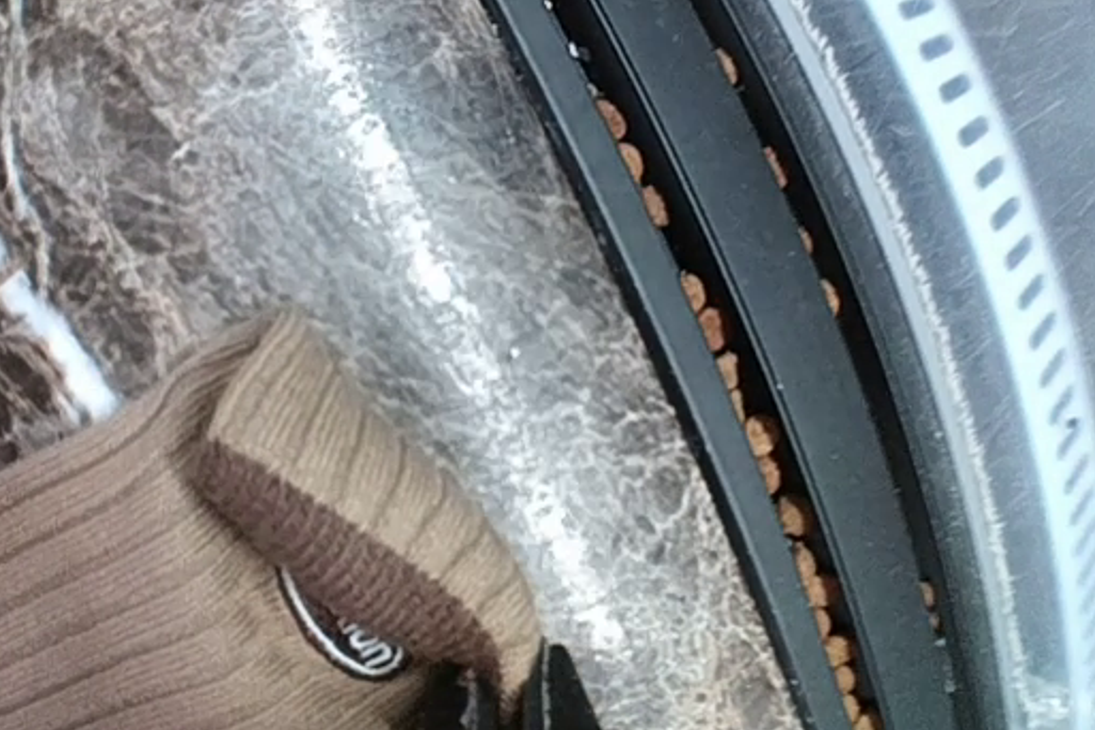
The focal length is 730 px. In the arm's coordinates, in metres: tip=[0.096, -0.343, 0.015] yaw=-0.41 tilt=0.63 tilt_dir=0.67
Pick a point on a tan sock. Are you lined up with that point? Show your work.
Tan sock: at (71, 628)
Spot straight below the gripper: (495, 661)
Offset right in the picture ~ -0.058 m
Offset up in the picture ~ 0.010 m
Picture right, in the arm's axes = (cos(yaw), sin(yaw)) = (cos(-0.41), sin(-0.41)) = (0.917, -0.399)
Picture up, in the arm's axes = (-sin(yaw), cos(yaw)) = (0.399, 0.917)
Move = offset right * picture right + offset up * picture up = -0.058 * (0.917, -0.399) + 0.010 * (0.399, 0.917) = (-0.049, 0.032) m
Goal = tip + move = (0.096, -0.343) + (-0.049, 0.032) = (0.047, -0.311) m
Length of the move = sqrt((-0.049)**2 + 0.032**2) = 0.059 m
Lined up (within 0.02 m)? 0.059 >= 0.02, so no
